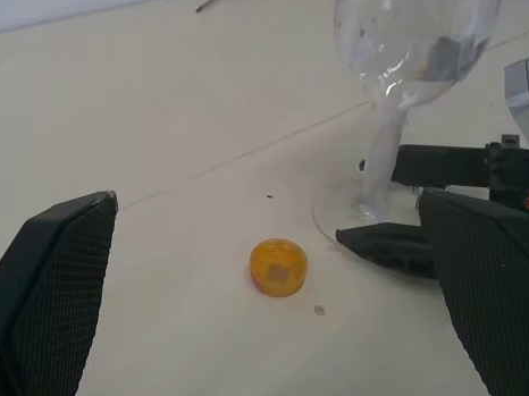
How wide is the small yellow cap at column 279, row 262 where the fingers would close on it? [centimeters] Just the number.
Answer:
2.8
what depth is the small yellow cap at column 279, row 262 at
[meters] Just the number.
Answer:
0.228
